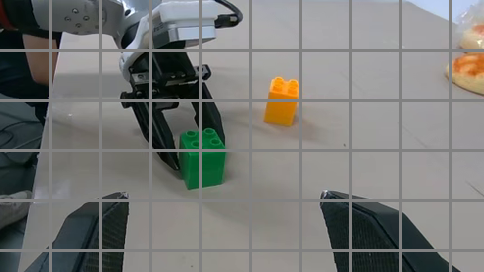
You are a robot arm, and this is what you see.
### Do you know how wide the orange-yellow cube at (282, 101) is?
3.1 centimetres

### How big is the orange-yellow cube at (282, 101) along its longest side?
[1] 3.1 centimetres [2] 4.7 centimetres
2

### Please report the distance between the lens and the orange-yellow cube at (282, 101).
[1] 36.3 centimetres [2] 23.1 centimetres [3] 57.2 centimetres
1

